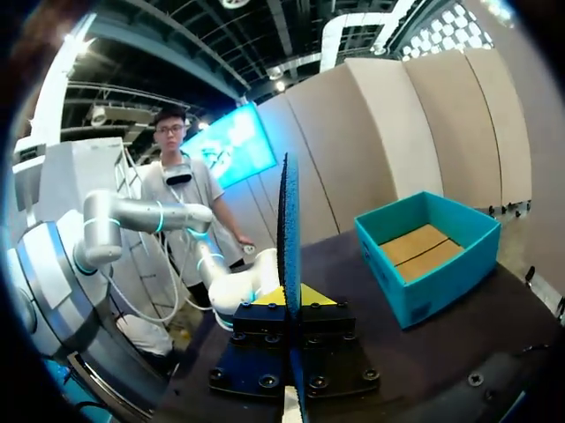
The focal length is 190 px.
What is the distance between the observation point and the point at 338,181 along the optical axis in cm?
173.2

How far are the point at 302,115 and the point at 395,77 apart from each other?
1031 millimetres

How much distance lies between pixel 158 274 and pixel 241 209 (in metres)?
1.297

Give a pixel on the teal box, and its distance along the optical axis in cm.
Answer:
(433,255), 43.8 cm

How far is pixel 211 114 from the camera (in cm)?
517.5

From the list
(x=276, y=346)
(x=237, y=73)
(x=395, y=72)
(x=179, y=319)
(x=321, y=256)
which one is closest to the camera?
(x=276, y=346)

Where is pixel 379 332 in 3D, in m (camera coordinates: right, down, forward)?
(0.183, 0.252, 0.317)

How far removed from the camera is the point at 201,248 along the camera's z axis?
56.5 centimetres

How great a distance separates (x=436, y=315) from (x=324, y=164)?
1.628 m

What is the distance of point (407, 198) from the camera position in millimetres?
567

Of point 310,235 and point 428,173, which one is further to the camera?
point 310,235

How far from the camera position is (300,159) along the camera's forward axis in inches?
70.17

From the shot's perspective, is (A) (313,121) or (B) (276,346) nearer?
(B) (276,346)

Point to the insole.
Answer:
[290,230]

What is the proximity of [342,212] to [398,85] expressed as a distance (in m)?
1.458

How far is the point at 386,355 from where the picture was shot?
256 mm

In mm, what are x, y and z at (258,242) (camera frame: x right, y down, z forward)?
(-454, 322, 2264)

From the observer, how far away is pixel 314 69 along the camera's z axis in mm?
5223

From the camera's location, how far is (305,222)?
2.010 meters
